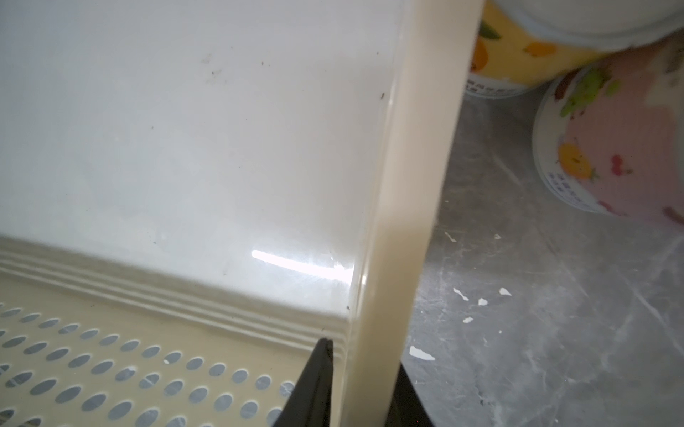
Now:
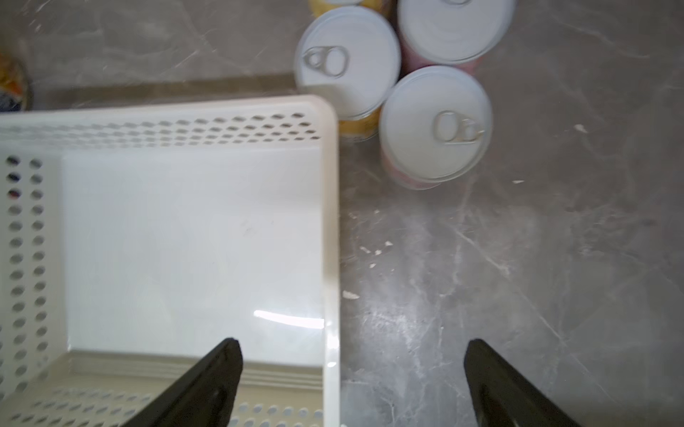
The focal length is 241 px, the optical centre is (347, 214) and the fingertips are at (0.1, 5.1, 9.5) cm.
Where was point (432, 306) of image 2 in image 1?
[551, 391]
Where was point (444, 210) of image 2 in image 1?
[627, 255]
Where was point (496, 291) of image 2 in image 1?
[668, 391]
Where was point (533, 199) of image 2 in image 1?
out of view
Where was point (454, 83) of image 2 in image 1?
out of view
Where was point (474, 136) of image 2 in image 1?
out of view
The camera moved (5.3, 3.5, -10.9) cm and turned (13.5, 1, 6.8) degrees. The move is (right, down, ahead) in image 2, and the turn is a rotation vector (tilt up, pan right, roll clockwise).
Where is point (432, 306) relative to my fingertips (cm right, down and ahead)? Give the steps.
Match in image 1: (551, 391)
Lens distortion: small
Without the rotation = (551, 391) rotated by (-13.5, -1, -6.8) degrees = (616, 460)
Disparity in x = 616 - 432 = 184 px
Pixels from centre = 616 - 347 = 269 px
Depth = (focal length * move right - pixels from centre * move ahead) / disparity = (241 * 5.3 - 269 * (-10.9)) / 184 = (1277.3 - (-2932.1)) / 184 = 4209.4 / 184 = 22.9 cm
Right of the camera ~ 8.1 cm
Down from the camera ~ 8.1 cm
From the fingertips = (right, down, depth) - fingertips = (8.1, 8.1, 22.9) - (0.1, 5.1, 9.5) = (8.0, 3.0, 13.4) cm
Would closing now pinch that exact spot? no
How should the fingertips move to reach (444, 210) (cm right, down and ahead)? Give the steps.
Match in image 1: (627, 255)
Lens distortion: small
Without the rotation = (627, 255) rotated by (-13.5, -1, -6.8) degrees = (638, 280)
Disparity in x = 638 - 444 = 194 px
Pixels from centre = 638 - 347 = 291 px
Depth = (focal length * move right - pixels from centre * move ahead) / disparity = (241 * 5.3 - 291 * (-10.9)) / 194 = (1277.3 - (-3171.9)) / 194 = 4449.2 / 194 = 22.9 cm
Right of the camera = (x - centre x) * depth / focal length = (444 - 347) * 22.9 / 241 = 9.2 cm
Down from the camera = (y - centre y) * depth / focal length = (210 - 214) * 22.9 / 241 = -0.4 cm
From the fingertips = (right, down, depth) - fingertips = (9.2, -0.4, 22.9) - (0.1, 5.1, 9.5) = (9.1, -5.5, 13.4) cm
Would closing now pinch that exact spot? no
